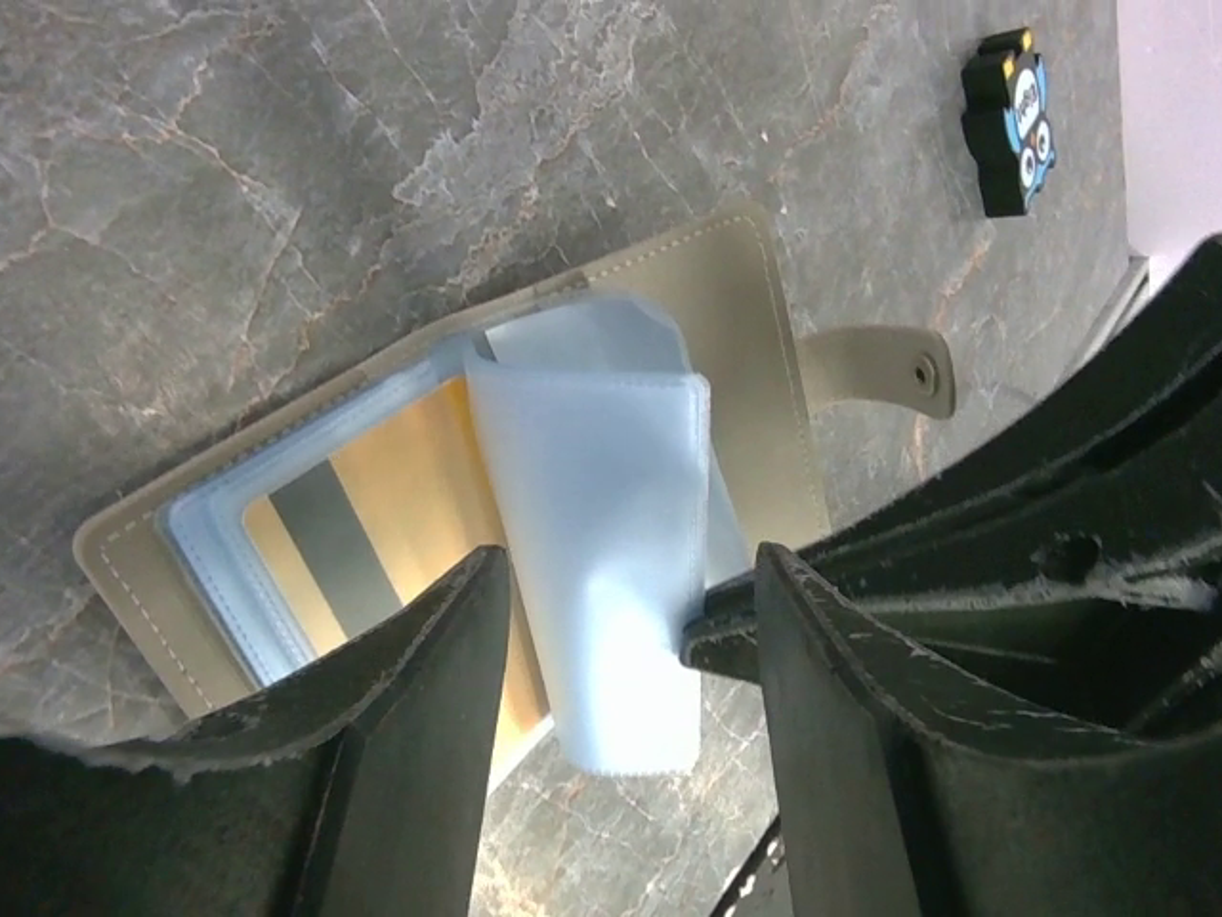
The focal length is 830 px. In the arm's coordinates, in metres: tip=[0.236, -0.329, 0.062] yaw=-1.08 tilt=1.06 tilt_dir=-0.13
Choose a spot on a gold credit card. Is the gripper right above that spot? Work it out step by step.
Gold credit card: pixel (380, 516)
Spot straight below the gripper: (549, 548)
Offset right in the image ≈ -0.026 m
Offset up in the image ≈ 0.008 m
Image right, in the arm's axes = (cos(yaw), sin(yaw)) = (cos(-1.08), sin(-1.08)) = (0.471, -0.882)
Image up, in the arm's axes = (-sin(yaw), cos(yaw)) = (0.882, 0.471)
Move = offset right × image right + offset up × image up = -0.026 × (0.471, -0.882) + 0.008 × (0.882, 0.471) = (-0.005, 0.027) m
Target = tip + move = (0.236, -0.329) + (-0.005, 0.027) = (0.231, -0.302) m
Length of the move = √((-0.005)² + 0.027²) = 0.027 m
Lined up (within 0.02 m)? 0.027 ≥ 0.02, so no
